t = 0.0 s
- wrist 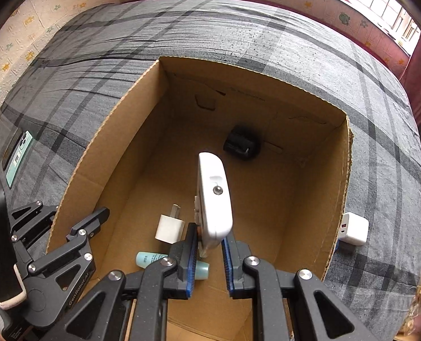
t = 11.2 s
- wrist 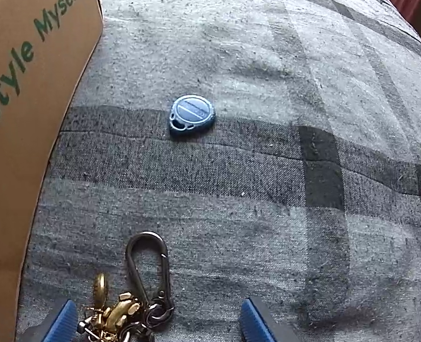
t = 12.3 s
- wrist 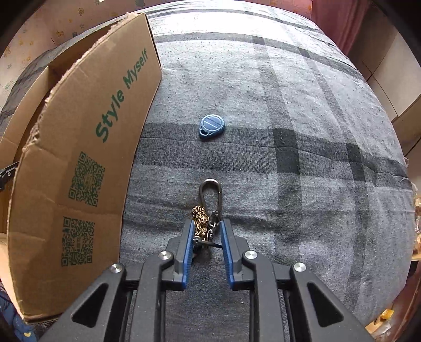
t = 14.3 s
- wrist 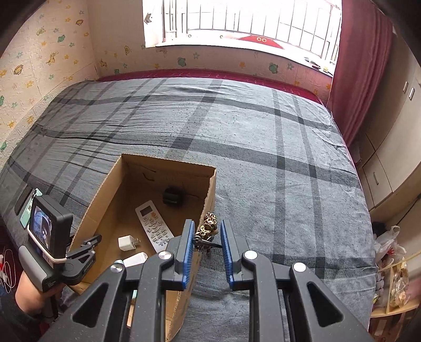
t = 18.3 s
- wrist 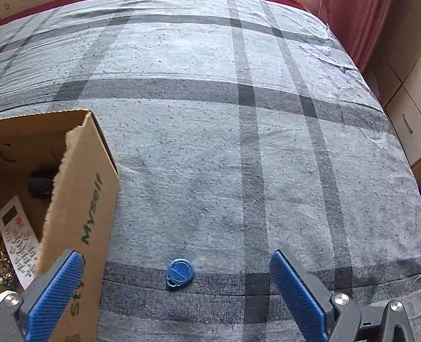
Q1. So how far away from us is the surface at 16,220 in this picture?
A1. It's roughly 199 millimetres from the lens.

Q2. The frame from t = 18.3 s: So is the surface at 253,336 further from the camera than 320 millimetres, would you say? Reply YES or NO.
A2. NO

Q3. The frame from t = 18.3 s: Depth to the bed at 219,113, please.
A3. It's roughly 337 millimetres from the lens.

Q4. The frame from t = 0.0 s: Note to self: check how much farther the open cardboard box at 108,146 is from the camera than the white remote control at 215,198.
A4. 62 millimetres.

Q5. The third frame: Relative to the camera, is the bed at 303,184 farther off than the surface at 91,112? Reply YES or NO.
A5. YES

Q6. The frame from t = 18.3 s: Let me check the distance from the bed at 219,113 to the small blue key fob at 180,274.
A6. Close to 230 millimetres.

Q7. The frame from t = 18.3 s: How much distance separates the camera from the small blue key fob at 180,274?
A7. I'd estimate 215 millimetres.

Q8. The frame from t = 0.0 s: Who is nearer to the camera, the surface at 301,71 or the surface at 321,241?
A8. The closer one is the surface at 321,241.

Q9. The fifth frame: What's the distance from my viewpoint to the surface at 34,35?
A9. Looks like 456 millimetres.

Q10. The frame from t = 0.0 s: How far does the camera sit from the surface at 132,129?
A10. Somewhere near 170 millimetres.

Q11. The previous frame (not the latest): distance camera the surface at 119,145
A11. Somewhere near 504 millimetres.

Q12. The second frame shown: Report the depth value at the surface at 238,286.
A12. Roughly 119 millimetres from the viewpoint.

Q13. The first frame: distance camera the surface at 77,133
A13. Depth: 271 millimetres.

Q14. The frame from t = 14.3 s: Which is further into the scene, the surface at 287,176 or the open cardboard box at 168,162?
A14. The surface at 287,176 is the more distant one.

